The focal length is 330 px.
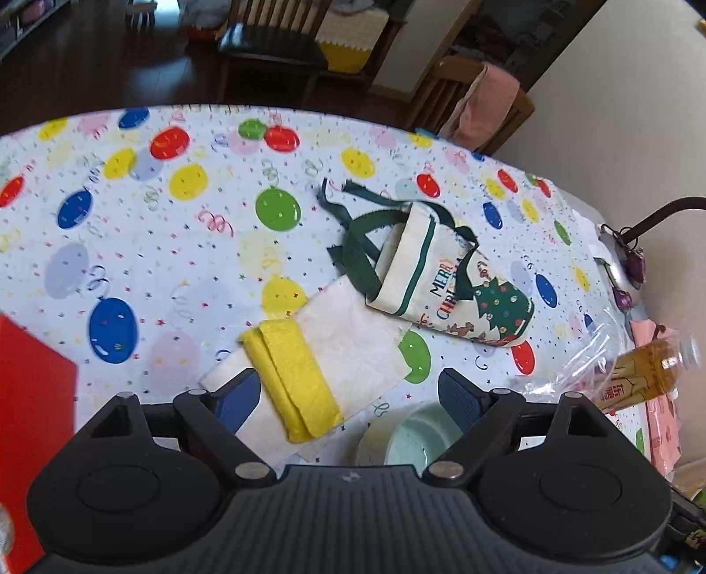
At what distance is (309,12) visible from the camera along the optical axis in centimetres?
105.5

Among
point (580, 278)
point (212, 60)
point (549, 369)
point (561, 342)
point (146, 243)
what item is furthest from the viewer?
point (212, 60)

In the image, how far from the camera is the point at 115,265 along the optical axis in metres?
0.216

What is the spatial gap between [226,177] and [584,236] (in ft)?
2.054

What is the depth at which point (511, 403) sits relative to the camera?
87mm

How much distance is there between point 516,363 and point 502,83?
33.33 inches

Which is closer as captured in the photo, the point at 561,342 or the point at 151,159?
the point at 151,159

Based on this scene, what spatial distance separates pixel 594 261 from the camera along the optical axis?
19.81 inches

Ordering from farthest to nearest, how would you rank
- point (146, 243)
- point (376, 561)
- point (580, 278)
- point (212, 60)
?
point (212, 60) → point (580, 278) → point (146, 243) → point (376, 561)

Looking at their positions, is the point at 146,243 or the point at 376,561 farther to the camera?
the point at 146,243

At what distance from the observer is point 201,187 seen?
0.894ft

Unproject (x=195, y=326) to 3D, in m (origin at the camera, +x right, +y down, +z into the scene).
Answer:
(-0.113, 0.024, 0.224)

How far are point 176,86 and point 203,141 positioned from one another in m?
1.532

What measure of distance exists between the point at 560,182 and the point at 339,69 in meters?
1.250

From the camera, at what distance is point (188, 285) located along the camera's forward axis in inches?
9.22

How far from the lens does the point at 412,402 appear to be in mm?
260

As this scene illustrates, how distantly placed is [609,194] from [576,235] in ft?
1.184

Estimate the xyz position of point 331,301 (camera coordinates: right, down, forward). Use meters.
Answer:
(-0.015, 0.006, 0.264)

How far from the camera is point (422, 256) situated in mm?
280

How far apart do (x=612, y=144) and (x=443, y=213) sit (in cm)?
76.2

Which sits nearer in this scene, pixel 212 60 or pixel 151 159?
pixel 151 159

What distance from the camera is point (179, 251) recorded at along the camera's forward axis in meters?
0.242

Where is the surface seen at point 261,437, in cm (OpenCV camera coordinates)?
(-6.0, 9.8, 20.6)
